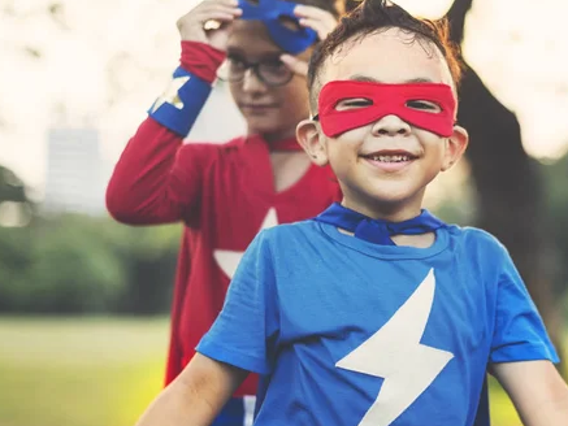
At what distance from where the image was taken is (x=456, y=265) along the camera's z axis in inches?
67.5

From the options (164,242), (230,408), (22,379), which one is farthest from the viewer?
(164,242)

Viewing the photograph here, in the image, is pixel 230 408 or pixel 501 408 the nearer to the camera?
pixel 230 408

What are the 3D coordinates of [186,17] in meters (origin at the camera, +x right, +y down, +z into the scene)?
(-0.27, -0.53, 2.45)

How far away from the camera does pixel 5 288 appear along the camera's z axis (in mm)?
25654

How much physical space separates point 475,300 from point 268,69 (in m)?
1.05

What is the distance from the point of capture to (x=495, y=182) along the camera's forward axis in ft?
32.7

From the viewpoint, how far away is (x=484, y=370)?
171cm

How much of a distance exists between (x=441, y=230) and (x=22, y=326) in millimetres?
23443

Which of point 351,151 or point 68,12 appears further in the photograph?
point 68,12

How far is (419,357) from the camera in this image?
1620 millimetres

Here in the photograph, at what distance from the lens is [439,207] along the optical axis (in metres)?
27.5

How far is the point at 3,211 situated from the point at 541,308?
673 inches

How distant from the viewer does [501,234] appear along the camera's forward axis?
10083 mm

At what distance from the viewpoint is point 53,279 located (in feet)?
87.8

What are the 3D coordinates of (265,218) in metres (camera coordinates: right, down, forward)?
(-0.05, 0.02, 2.45)

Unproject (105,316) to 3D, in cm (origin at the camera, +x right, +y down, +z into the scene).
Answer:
(-572, 332, 2890)

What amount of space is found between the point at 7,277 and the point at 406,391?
82.0 feet

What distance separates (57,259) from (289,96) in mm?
25028

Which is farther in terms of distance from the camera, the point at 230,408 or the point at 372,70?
the point at 230,408

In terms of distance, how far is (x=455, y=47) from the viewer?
2120 mm

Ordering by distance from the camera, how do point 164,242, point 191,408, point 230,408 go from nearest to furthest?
point 191,408 < point 230,408 < point 164,242

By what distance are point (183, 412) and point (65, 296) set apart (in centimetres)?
2644
